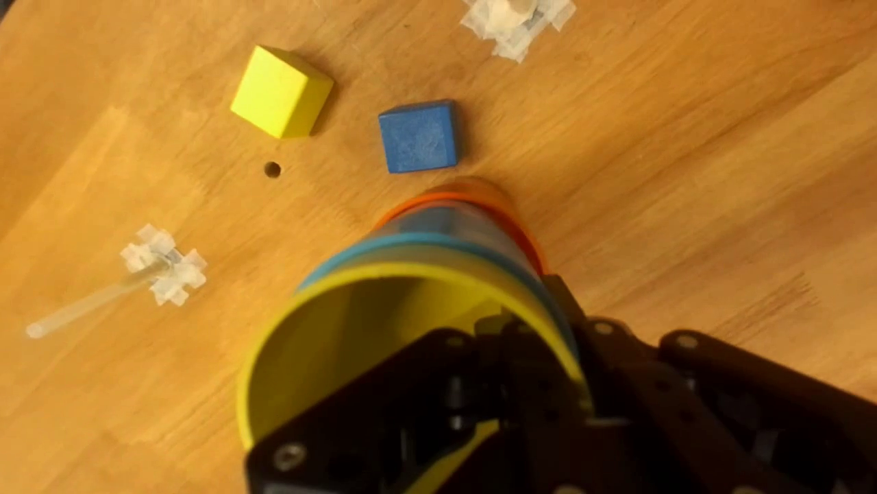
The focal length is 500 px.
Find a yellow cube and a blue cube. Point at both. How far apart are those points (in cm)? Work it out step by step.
Yellow cube: pixel (284, 88), depth ≈ 23.7 cm
Blue cube: pixel (418, 125), depth ≈ 23.5 cm
Difference in the image plane ≈ 6.6 cm
Depth difference = 23.7 − 23.5 = 0.2 cm
Total distance = √(difference in the image plane² + depth difference²) = √(6.6² + 0.2²) = 6.6 cm
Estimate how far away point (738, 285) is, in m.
0.28
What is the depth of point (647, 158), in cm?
25.7
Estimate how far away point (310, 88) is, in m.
0.24
